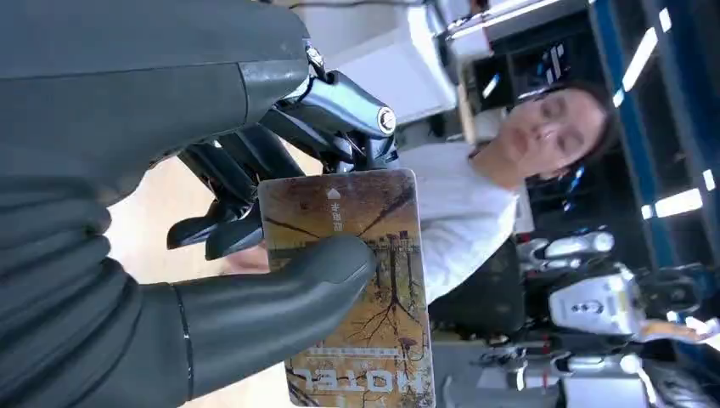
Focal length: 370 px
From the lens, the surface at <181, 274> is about 409 millimetres away.
